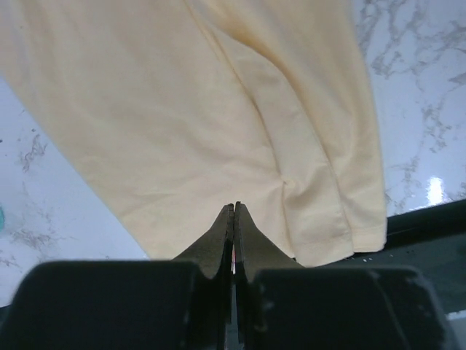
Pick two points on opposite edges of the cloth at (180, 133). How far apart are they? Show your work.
Actual size: about 26.3 cm
Edge pixels: (47, 133), (377, 133)
Size in pixels = 377 - 47 = 330 px
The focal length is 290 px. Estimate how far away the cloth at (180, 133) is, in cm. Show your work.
Depth = focal length * actual size / size in pixels = 290 * 26.3 / 330 = 23.1 cm
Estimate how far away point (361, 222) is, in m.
0.248
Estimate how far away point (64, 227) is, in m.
0.269
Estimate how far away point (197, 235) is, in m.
0.273
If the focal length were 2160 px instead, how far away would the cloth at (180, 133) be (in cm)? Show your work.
Depth = focal length * actual size / size in pixels = 2160 * 26.3 / 330 = 172.1 cm
